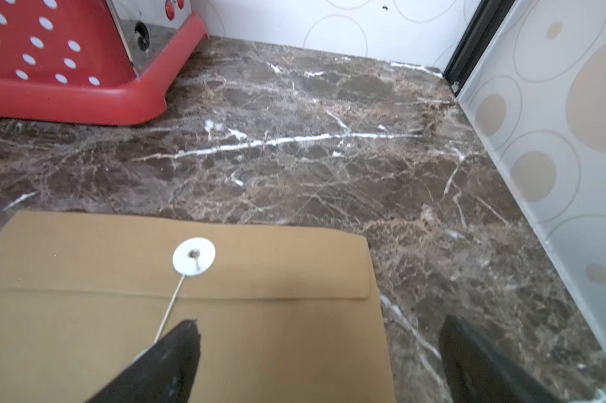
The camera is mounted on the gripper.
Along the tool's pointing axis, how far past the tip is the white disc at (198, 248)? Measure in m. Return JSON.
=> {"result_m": 0.071}
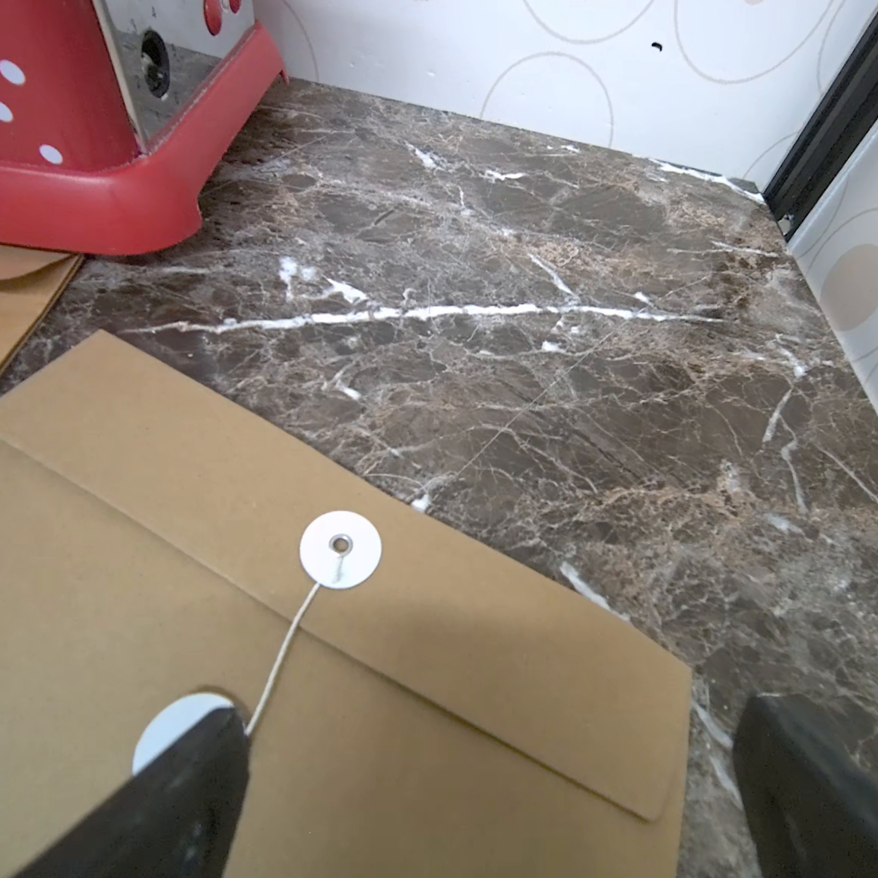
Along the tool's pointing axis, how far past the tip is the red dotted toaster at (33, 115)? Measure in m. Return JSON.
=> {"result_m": 0.127}
